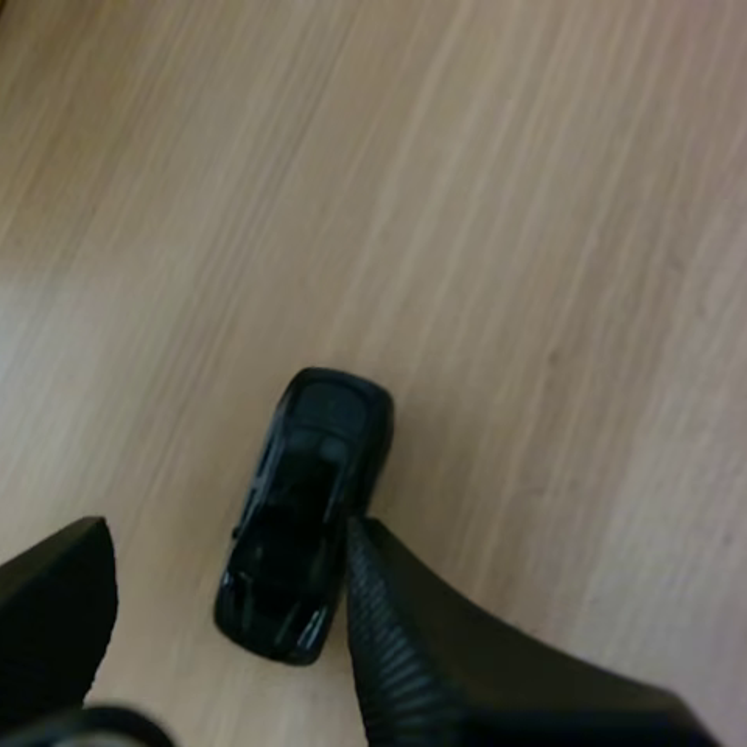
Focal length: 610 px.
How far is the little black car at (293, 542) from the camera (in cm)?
13.7
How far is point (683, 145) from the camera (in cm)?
15.0
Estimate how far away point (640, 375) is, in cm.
14.4
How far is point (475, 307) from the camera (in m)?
0.153
